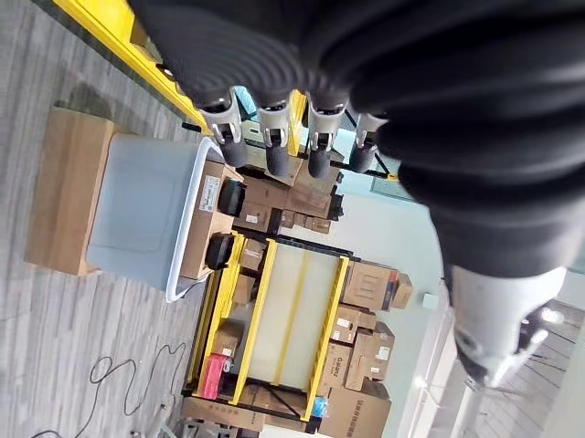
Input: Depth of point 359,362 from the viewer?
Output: Measured from the camera, point 359,362 is 262.2 cm away.
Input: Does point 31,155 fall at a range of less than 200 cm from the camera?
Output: yes
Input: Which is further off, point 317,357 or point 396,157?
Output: Between point 317,357 and point 396,157, the one lying at greater depth is point 317,357.
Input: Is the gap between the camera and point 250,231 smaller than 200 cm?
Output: no
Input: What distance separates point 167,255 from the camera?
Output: By my estimate, point 167,255 is 85.8 cm from the camera.
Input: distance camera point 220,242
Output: Point 220,242 has a depth from the camera of 104.9 cm.
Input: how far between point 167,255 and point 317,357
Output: The estimated distance from point 317,357 to point 167,255 is 218.3 cm.
